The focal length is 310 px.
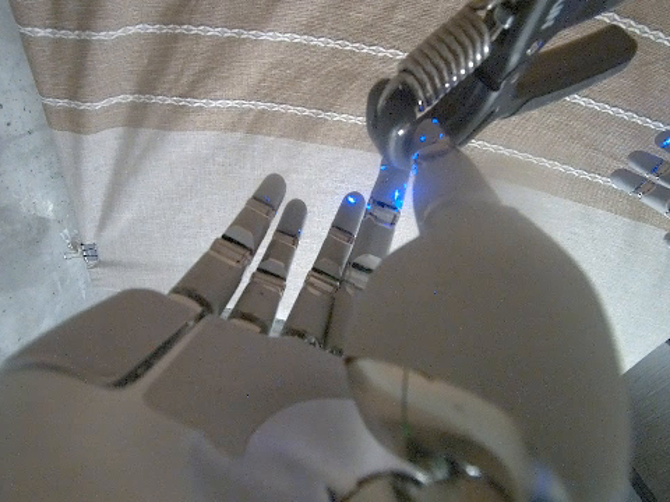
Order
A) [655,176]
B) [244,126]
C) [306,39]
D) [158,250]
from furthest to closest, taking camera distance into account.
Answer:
1. [158,250]
2. [244,126]
3. [306,39]
4. [655,176]

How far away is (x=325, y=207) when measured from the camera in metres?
0.680

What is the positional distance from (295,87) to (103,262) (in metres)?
0.643

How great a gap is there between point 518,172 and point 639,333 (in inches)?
24.47

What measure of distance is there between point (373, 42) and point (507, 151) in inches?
12.15

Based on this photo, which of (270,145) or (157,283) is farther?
(157,283)

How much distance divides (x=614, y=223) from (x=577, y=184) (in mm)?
137

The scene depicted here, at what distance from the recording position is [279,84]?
562 millimetres

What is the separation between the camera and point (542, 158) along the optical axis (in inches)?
24.22

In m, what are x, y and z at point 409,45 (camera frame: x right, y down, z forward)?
(0.121, -0.311, 0.530)

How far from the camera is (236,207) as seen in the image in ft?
2.256

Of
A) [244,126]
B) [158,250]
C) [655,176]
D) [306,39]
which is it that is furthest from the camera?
[158,250]

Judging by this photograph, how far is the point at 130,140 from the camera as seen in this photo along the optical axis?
2.026 ft

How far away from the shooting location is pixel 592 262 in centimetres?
73.7

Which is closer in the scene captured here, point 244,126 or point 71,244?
point 244,126

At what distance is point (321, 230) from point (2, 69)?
2.120ft

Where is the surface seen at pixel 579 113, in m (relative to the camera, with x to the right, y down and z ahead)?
(0.430, -0.223, 0.579)

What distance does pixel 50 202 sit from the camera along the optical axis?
0.723 m

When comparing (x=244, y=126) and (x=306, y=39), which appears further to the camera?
(x=244, y=126)

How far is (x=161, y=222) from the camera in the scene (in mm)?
714

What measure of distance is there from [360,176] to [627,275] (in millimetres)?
670

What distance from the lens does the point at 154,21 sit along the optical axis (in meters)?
0.517

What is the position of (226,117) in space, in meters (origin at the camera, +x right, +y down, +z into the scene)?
(-0.206, -0.232, 0.591)
